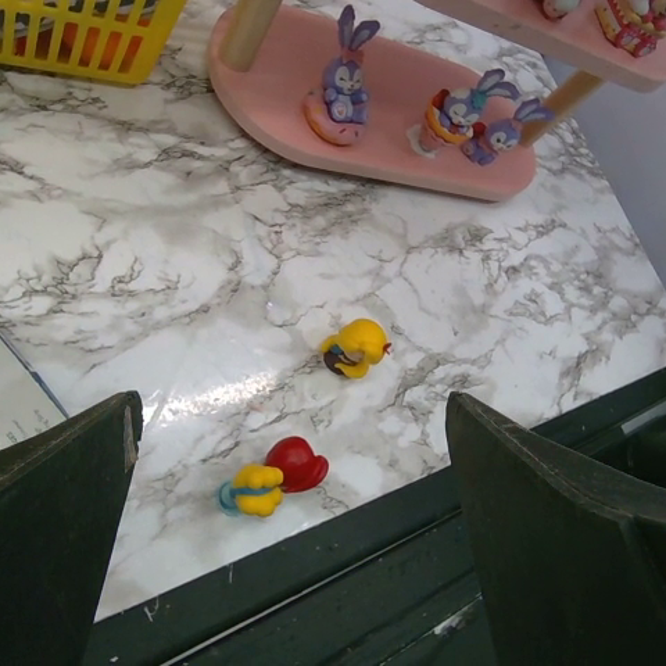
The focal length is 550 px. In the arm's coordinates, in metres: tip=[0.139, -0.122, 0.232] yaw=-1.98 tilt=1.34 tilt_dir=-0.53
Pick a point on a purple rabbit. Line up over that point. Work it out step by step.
Purple rabbit: at (346, 97)
Where the gripper would land: (134, 508)
Error right in the image ≈ 0.119 m
Error up in the image ≈ 0.342 m
Image right, in the arm's axes = (cos(yaw), sin(yaw)) = (cos(-1.98), sin(-1.98)) = (-0.398, -0.917)
Image up, in the arm's axes = (-sin(yaw), cos(yaw)) = (0.917, -0.398)
Move = error right · image right + error up · image up = 0.119 · (-0.398, -0.917) + 0.342 · (0.917, -0.398) = (0.266, -0.245) m
Goal = tip + move = (0.139, -0.122) + (0.266, -0.245) = (0.405, -0.367) m
Length of the move = √(0.266² + (-0.245)²) = 0.362 m
Lined up before moving (within 0.02 m)? 0.362 ≥ 0.02, so no
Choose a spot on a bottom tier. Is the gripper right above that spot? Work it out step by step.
Bottom tier: at (262, 97)
Where the gripper would land: (134, 508)
Error right in the image ≈ 0.053 m
Error up in the image ≈ 0.337 m
Image right, in the arm's axes = (cos(yaw), sin(yaw)) = (cos(-1.98), sin(-1.98)) = (-0.398, -0.917)
Image up, in the arm's axes = (-sin(yaw), cos(yaw)) = (0.917, -0.398)
Move = error right · image right + error up · image up = 0.053 · (-0.398, -0.917) + 0.337 · (0.917, -0.398) = (0.288, -0.183) m
Goal = tip + move = (0.139, -0.122) + (0.288, -0.183) = (0.427, -0.305) m
Length of the move = √(0.288² + (-0.183)²) = 0.341 m
Lined up (within 0.02 m)? 0.341 ≥ 0.02, so no
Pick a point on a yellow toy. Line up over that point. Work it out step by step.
Yellow toy: at (358, 346)
Where the gripper would land: (134, 508)
Error right in the image ≈ 0.132 m
Error up in the image ≈ 0.116 m
Image right, in the arm's axes = (cos(yaw), sin(yaw)) = (cos(-1.98), sin(-1.98)) = (-0.398, -0.917)
Image up, in the arm's axes = (-sin(yaw), cos(yaw)) = (0.917, -0.398)
Move = error right · image right + error up · image up = 0.132 · (-0.398, -0.917) + 0.116 · (0.917, -0.398) = (0.054, -0.167) m
Goal = tip + move = (0.139, -0.122) + (0.054, -0.167) = (0.193, -0.289) m
Length of the move = √(0.054² + (-0.167)²) = 0.176 m
Lined up before moving (within 0.02 m)? 0.176 ≥ 0.02, so no
